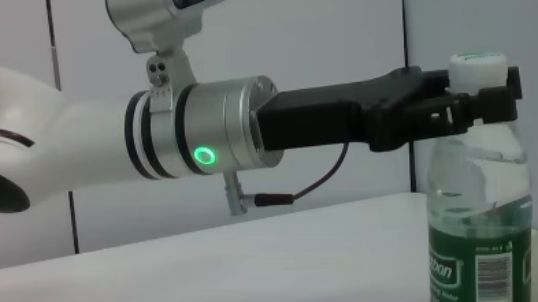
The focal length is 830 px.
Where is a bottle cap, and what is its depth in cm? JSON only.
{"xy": [474, 71], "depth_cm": 47.0}
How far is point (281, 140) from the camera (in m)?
0.506
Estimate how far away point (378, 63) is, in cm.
100.8
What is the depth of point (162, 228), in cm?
93.6
